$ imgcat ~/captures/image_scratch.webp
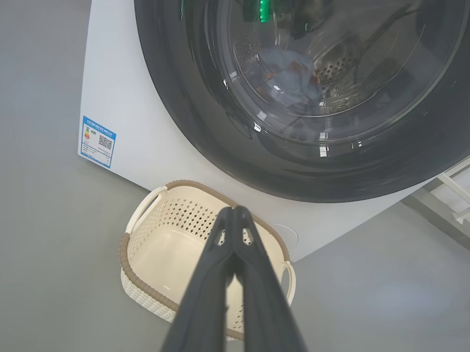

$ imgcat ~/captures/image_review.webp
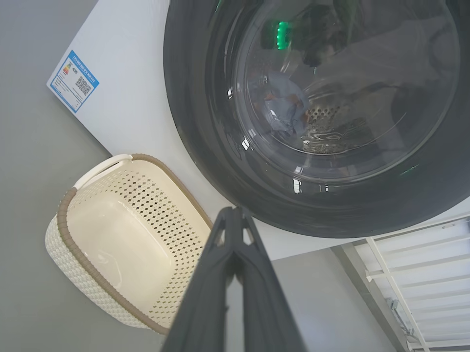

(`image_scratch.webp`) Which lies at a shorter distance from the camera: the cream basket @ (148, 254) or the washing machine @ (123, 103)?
washing machine

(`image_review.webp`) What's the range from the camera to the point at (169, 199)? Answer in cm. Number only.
48.0

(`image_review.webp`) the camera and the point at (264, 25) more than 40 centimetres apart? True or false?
false

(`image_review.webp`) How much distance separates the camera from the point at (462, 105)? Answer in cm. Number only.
26.3

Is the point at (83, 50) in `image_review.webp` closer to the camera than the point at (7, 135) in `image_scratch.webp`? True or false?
true

